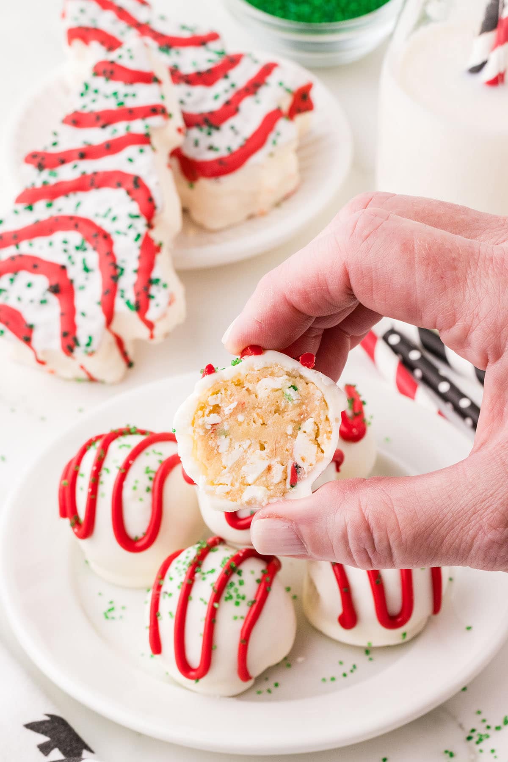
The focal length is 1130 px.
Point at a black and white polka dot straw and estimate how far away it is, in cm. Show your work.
Location: (432, 377)
Opposite edges: (386, 331), (477, 422)
Size in pixels = sqrt((477 - 386)^2 + (422 - 331)^2) = 129 px
True size ≈ 3.9 cm
Distance from the camera = focal length * true size / size in pixels = 1130 * 3.9 / 129 = 34.2 cm
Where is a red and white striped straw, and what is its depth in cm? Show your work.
Location: (397, 372)
Opposite edges: (365, 337), (439, 415)
Size in pixels = sqrt((439 - 365)^2 + (415 - 337)^2) = 108 px
True size ≈ 3.3 cm
Distance from the camera = focal length * true size / size in pixels = 1130 * 3.3 / 108 = 34.5 cm
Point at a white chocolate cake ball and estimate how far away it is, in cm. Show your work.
Location: (260, 429)
Opposite edges: (186, 472), (334, 385)
Size in pixels = sqrt((334 - 186)^2 + (472 - 385)^2) = 172 px
True size ≈ 3.8 cm
Distance from the camera = focal length * true size / size in pixels = 1130 * 3.8 / 172 = 25.0 cm
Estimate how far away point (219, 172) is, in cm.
36.9
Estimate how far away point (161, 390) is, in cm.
33.6
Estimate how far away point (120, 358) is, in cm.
36.0
